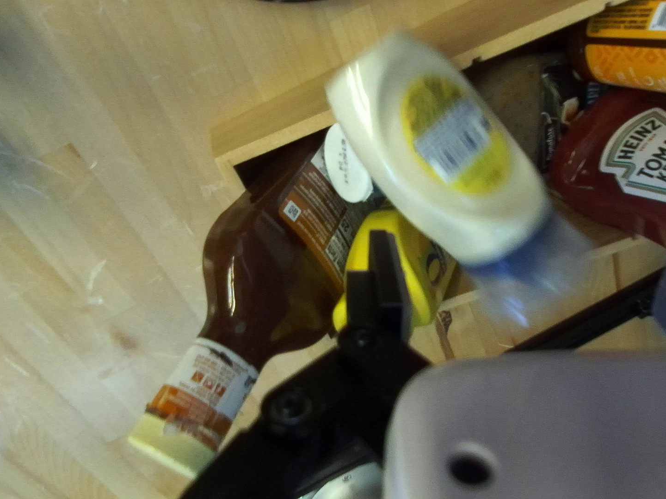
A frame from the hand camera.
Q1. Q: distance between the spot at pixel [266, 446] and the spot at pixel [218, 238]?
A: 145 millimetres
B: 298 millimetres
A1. A

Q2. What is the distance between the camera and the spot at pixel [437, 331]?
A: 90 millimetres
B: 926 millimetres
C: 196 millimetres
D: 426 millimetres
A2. D

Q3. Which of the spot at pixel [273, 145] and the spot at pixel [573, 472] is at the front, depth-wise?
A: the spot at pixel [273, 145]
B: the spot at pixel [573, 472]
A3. B

